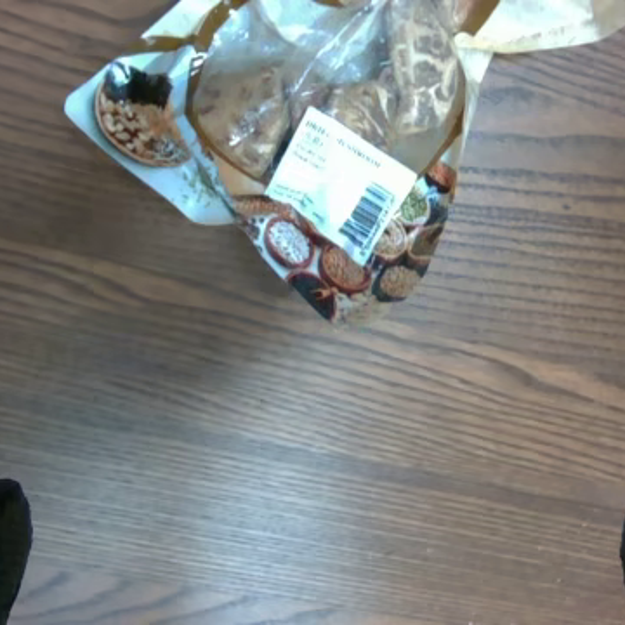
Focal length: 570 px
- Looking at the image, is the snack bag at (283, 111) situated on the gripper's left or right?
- Left, no doubt.
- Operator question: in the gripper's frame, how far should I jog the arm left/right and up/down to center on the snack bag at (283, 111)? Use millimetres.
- Move 12 mm to the left and 49 mm up.
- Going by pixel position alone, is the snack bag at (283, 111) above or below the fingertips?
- In the image, the snack bag at (283, 111) is above the fingertips.
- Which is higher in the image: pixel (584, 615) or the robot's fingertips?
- The robot's fingertips are higher in the image.
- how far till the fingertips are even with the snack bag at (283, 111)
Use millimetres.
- About 138 mm, forward only.
